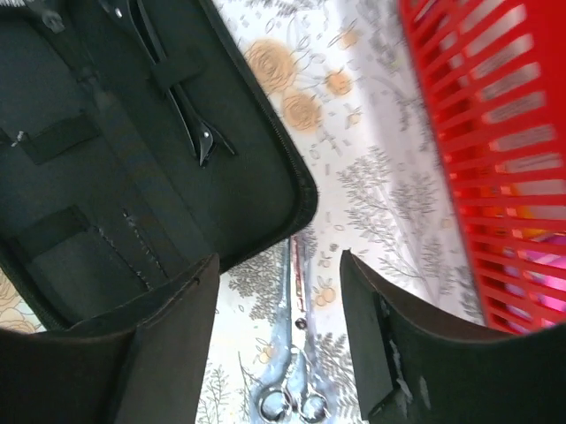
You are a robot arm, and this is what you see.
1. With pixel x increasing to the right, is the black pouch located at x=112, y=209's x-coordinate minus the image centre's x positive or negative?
negative
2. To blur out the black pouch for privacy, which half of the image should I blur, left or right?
left
